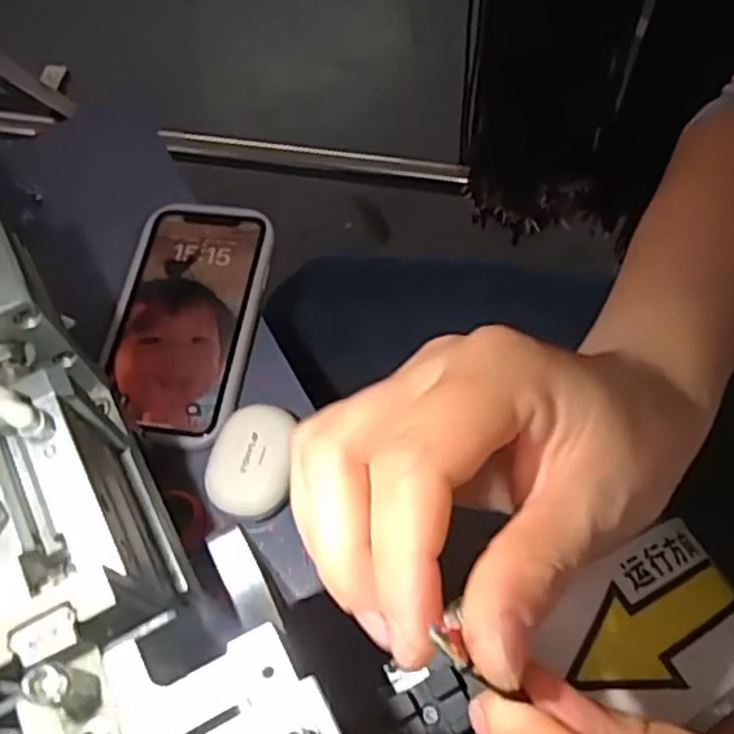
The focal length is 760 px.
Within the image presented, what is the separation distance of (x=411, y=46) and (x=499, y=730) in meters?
1.649

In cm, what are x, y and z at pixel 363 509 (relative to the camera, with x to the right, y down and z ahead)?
(-0.1, 3.2, 17.4)

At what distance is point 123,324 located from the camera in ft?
1.458

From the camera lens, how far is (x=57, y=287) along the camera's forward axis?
1.494ft

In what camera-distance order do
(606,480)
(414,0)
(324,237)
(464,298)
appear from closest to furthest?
1. (606,480)
2. (464,298)
3. (324,237)
4. (414,0)

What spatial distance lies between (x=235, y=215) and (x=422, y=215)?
32.37 inches

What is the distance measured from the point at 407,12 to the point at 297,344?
1252 mm

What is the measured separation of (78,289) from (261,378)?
0.411 ft

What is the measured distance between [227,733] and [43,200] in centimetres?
42.7

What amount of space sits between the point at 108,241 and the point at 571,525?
388mm

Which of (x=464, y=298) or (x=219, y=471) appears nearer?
(x=219, y=471)

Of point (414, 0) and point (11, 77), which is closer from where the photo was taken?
point (11, 77)

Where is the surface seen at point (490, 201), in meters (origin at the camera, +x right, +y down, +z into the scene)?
(0.137, -0.183, 0.847)

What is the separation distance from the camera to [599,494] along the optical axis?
179mm

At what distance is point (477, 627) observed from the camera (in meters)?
0.152

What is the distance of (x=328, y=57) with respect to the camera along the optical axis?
63.42 inches

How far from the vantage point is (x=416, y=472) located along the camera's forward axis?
0.522 feet

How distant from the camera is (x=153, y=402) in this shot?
1.381 feet

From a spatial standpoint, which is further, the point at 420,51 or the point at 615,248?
the point at 420,51

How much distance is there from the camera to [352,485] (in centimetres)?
17.5

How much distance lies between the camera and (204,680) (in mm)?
202

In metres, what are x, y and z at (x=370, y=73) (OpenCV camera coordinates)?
(0.007, -0.638, 1.659)

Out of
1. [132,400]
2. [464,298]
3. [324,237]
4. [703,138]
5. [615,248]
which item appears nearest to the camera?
[703,138]
